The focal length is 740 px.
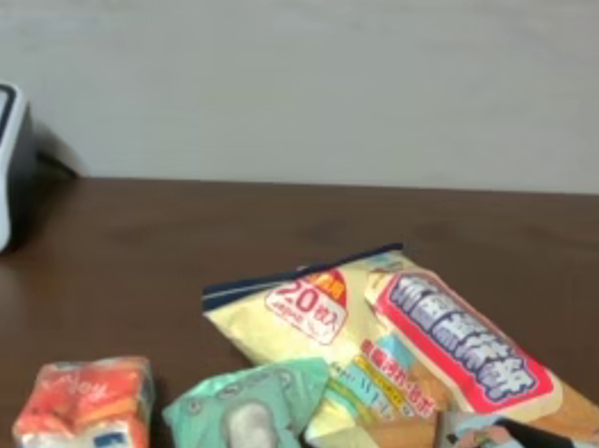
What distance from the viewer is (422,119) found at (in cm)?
59.6

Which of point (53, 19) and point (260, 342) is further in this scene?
point (53, 19)

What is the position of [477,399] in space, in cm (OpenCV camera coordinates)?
(6.8, 6.8, 28.4)

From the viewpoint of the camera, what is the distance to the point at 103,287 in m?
0.46

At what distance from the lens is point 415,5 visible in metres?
0.56

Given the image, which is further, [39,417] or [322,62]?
[322,62]

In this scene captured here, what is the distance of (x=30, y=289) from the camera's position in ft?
1.50

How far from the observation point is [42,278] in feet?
1.55

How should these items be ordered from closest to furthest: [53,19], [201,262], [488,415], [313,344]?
[488,415], [313,344], [201,262], [53,19]

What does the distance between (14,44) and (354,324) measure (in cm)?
38.6

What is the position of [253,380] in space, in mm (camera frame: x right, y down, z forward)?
(-21, 70, 326)

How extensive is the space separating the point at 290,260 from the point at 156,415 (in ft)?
0.57

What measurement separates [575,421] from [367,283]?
113mm

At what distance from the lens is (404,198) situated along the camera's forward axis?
60.3 centimetres

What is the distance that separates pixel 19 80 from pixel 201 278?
24.2 centimetres

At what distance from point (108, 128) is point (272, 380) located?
0.35 m

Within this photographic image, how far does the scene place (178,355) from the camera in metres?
0.40

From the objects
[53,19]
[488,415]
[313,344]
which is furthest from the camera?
[53,19]

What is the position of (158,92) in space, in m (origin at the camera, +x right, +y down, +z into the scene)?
(-0.112, -0.103, 0.590)

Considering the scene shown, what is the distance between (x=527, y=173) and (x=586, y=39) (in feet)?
0.36

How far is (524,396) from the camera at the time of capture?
28.1 cm

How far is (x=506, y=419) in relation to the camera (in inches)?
10.61
